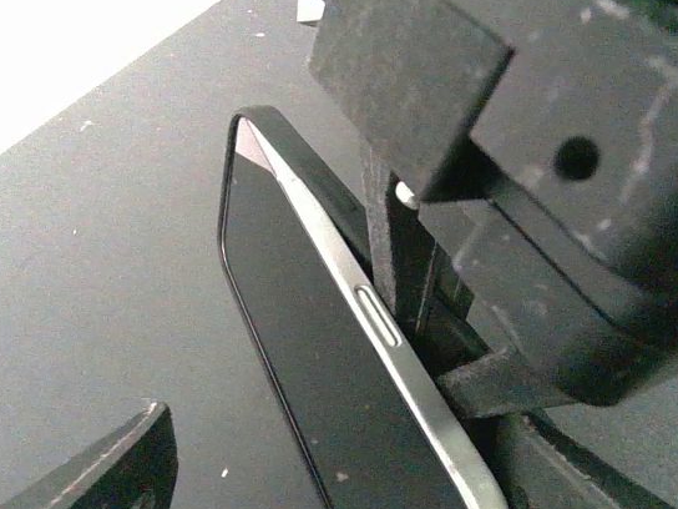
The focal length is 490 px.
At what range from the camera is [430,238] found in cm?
10.4

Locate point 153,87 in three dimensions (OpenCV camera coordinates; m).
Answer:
(-0.166, -0.149, 0.440)

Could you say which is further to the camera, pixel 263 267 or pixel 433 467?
pixel 263 267

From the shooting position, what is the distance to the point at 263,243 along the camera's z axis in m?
0.163

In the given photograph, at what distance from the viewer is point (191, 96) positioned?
0.399 m

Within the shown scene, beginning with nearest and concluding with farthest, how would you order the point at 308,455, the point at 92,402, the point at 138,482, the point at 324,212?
the point at 138,482 → the point at 324,212 → the point at 308,455 → the point at 92,402

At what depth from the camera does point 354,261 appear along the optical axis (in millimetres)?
120

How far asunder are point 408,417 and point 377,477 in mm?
29

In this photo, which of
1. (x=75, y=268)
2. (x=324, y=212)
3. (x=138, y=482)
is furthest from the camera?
(x=75, y=268)

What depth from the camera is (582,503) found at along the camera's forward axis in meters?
0.063

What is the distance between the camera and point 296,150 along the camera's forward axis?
14.6 cm

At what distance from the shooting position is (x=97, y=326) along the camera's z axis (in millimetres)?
261

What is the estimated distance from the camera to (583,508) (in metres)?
0.063

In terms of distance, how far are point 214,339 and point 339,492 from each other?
103mm

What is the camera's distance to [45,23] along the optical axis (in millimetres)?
456

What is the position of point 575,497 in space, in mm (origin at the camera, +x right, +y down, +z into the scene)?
(32, 33, 65)

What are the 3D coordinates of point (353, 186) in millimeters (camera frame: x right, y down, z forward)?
(7, -35, 255)

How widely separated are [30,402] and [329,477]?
0.593ft

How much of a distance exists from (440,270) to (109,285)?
23.1cm

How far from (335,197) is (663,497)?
11.9cm

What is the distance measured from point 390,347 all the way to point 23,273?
0.315 meters

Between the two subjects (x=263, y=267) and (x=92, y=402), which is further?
(x=92, y=402)

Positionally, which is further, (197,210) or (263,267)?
(197,210)
